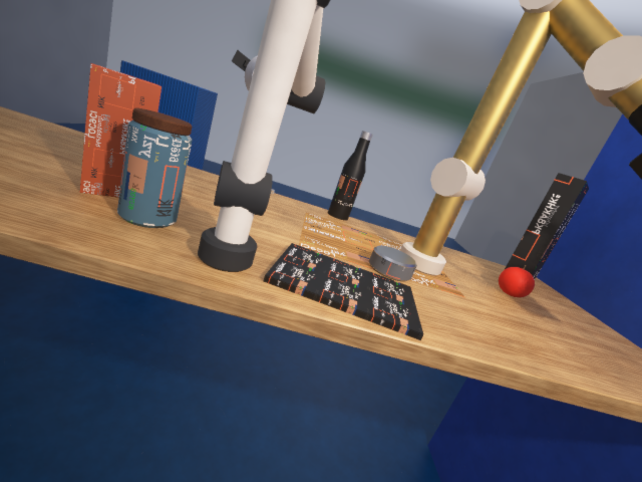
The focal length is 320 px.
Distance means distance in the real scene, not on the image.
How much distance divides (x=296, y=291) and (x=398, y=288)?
0.621ft

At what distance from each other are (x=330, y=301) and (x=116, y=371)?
1.08 metres

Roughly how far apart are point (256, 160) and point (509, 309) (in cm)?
56.1

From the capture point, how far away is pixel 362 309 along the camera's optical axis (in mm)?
419

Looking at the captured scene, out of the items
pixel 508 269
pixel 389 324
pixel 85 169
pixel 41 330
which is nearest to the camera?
pixel 389 324

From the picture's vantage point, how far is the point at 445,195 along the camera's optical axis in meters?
0.63

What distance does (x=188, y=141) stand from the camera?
1.461ft

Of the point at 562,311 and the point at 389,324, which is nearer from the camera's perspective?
the point at 389,324

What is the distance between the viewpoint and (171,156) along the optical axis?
431 millimetres

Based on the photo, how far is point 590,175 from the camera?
916 millimetres

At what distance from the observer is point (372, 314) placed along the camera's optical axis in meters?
0.41

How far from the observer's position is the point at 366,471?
108.3 centimetres

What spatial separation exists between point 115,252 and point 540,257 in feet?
2.78

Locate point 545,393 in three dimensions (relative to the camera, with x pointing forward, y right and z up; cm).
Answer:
(43.6, 30.1, -20.4)

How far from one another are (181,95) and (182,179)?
5.534ft

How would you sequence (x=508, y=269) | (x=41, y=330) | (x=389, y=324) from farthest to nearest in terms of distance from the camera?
(x=41, y=330), (x=508, y=269), (x=389, y=324)

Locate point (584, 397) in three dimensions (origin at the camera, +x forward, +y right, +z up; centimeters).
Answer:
(44.0, 35.7, -21.1)

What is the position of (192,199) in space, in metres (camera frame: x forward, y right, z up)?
(0.636, -0.252, 0.081)

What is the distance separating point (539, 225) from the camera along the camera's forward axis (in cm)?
76.3

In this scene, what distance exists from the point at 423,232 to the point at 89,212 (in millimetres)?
580

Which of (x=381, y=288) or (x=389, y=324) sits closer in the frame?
(x=389, y=324)

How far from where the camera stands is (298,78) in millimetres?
458

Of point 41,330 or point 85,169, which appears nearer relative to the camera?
point 85,169
